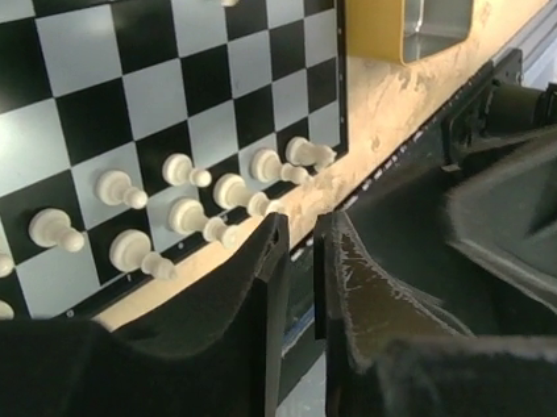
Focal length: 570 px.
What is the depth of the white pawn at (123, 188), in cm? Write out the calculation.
Physical size ~ 2.1 cm
Opposite edges: (96, 186), (143, 191)
Size in pixels = sqrt((143 - 96)**2 + (191 - 186)**2) = 47 px
Distance = focal length * physical size / size in pixels = 570 * 2.1 / 47 = 25.5 cm
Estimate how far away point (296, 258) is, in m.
0.411
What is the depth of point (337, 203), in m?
0.449
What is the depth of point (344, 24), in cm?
37.5
